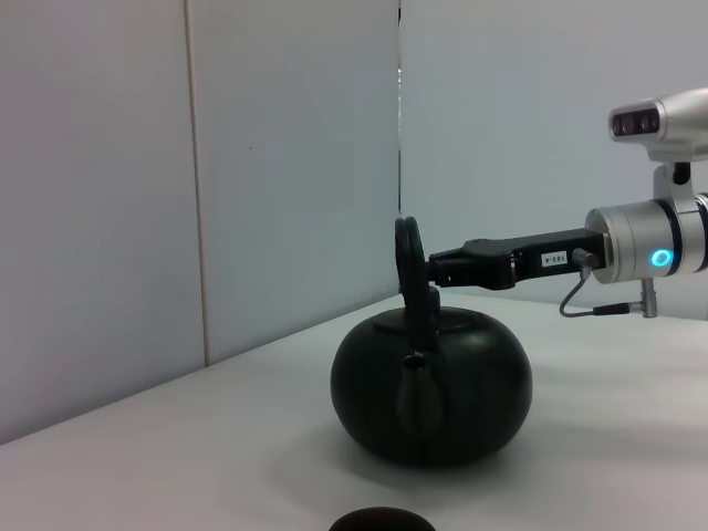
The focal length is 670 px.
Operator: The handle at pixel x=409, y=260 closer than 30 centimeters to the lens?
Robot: no
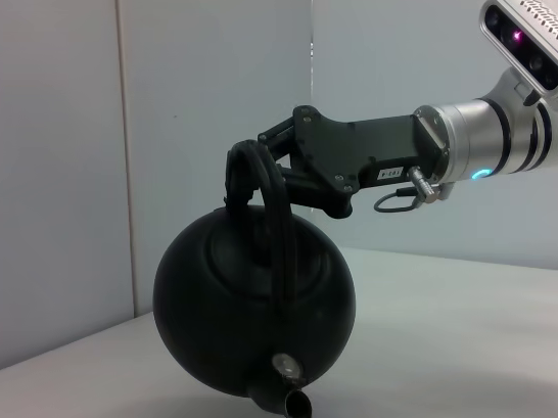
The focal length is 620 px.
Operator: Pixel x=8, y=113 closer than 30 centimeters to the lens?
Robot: no
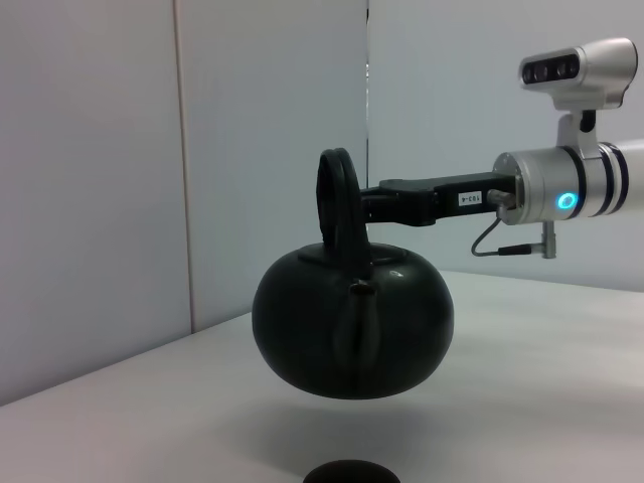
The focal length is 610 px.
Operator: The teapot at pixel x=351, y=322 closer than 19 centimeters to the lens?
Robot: no
